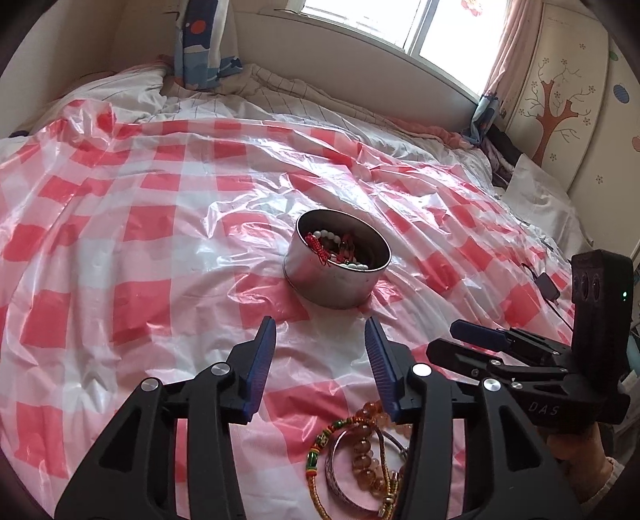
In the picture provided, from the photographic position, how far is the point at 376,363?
93mm

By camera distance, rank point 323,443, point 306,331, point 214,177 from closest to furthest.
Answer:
point 323,443 < point 306,331 < point 214,177

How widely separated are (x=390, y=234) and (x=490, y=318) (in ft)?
0.58

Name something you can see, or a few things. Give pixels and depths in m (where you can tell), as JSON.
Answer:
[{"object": "silver bangle", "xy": [338, 482]}, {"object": "red-and-white checked plastic sheet", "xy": [140, 239], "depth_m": 0.195}, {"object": "green-and-gold cord", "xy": [317, 447]}, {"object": "round metal tin", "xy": [331, 284], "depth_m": 0.210}, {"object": "black cable", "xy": [546, 286]}, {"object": "rumpled white quilt", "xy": [279, 100], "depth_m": 0.755}]

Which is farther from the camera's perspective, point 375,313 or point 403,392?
point 375,313

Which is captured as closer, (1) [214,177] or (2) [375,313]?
(2) [375,313]

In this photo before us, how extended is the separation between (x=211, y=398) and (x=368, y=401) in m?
0.14

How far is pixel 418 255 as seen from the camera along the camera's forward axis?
0.31 metres

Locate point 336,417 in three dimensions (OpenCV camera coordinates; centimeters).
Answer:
(1.3, 10.8, 14.4)

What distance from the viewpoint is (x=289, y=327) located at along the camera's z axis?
188 mm

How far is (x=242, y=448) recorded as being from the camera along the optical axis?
3.98 inches

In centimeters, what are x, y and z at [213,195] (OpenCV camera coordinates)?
(-13.8, -8.5, 29.7)

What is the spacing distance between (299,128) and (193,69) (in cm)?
49.5

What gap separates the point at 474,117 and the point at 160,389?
1570mm

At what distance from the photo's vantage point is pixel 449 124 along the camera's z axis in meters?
1.10

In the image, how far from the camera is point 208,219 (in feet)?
0.83

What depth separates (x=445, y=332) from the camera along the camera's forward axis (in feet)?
0.74

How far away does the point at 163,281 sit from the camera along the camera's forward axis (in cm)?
17.4
